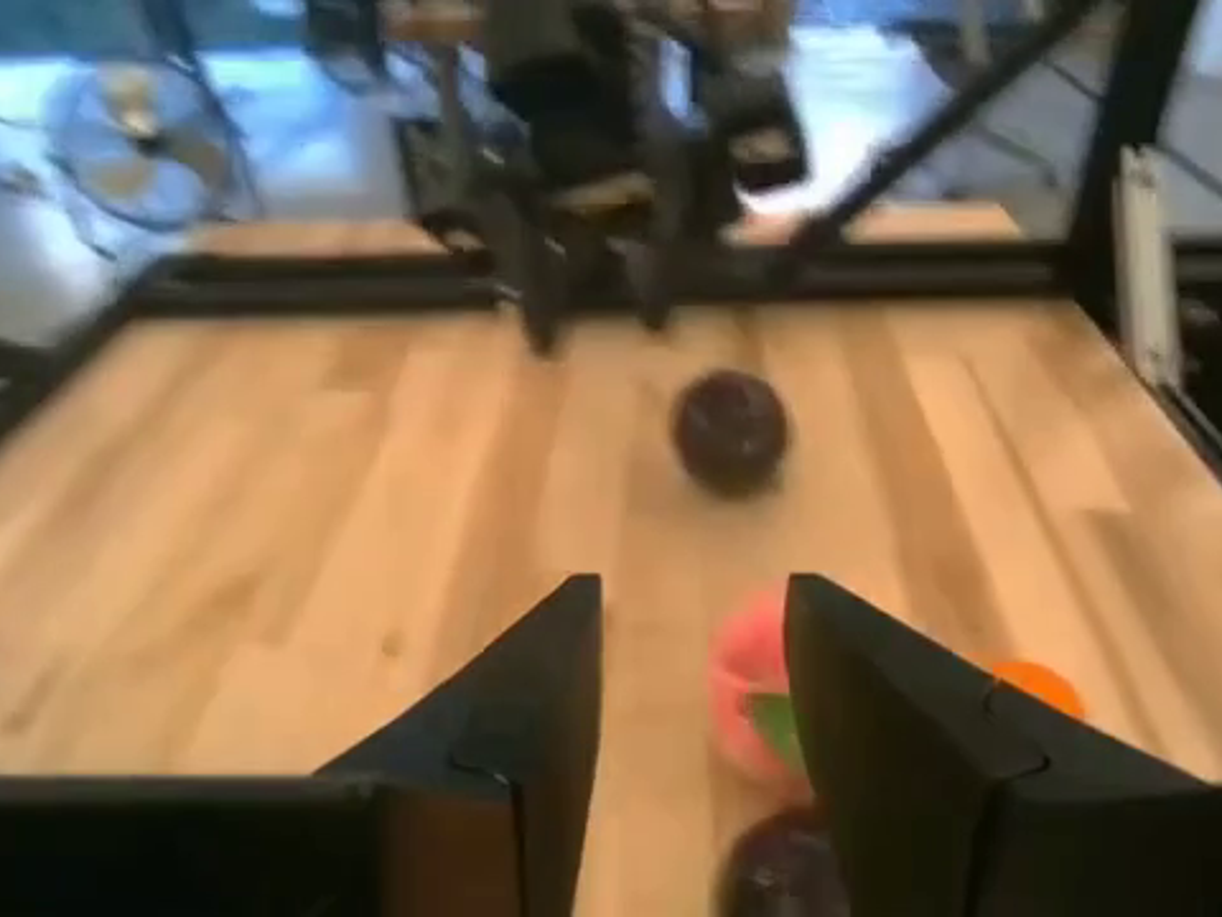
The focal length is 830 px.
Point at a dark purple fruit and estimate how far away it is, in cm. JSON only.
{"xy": [731, 429], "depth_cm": 43.7}
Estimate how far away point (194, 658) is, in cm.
38.9
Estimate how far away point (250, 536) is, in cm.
45.5
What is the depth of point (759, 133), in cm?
33.4
